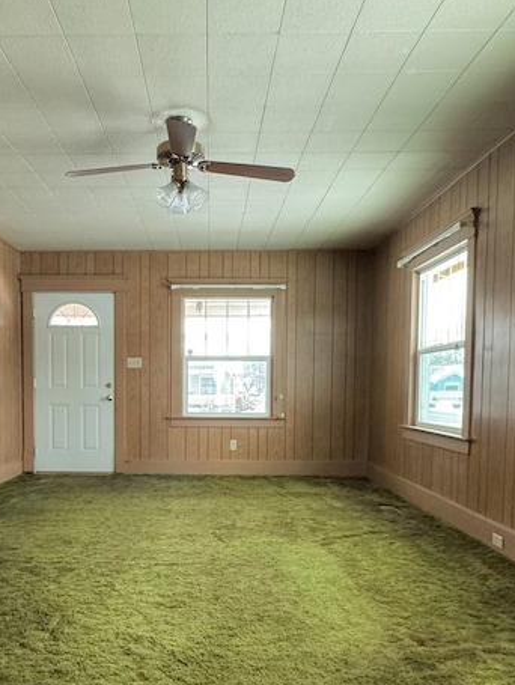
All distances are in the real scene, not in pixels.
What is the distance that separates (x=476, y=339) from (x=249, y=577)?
227cm

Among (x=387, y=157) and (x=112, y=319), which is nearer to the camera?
(x=387, y=157)

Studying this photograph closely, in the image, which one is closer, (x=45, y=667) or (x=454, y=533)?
(x=45, y=667)

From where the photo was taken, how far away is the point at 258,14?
238 cm

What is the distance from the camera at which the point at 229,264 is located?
6154 mm

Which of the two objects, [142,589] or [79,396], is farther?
[79,396]

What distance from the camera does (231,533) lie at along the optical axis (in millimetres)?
3448

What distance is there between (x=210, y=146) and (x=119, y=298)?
108 inches

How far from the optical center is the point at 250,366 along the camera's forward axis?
615 cm

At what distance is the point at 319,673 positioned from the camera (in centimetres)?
172

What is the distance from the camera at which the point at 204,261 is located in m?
6.11

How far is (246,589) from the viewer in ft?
8.07

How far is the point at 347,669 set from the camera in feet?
5.79

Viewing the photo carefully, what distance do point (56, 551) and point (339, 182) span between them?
3315 millimetres

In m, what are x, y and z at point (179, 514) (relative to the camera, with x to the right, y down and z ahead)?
(-0.62, 1.38, 3.96)

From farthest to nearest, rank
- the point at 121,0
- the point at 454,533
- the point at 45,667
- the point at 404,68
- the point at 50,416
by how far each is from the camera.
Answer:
the point at 50,416, the point at 454,533, the point at 404,68, the point at 121,0, the point at 45,667

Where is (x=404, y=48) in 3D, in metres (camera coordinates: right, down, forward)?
(0.63, -1.29, 2.68)

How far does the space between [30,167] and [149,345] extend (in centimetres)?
260

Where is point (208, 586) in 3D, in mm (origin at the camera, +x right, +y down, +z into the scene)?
(-248, 1234, 2474)

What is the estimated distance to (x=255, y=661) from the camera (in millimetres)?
1767

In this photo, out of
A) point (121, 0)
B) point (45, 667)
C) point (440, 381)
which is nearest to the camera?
point (45, 667)

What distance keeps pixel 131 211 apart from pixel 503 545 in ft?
12.4

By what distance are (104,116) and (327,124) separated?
1.29 metres
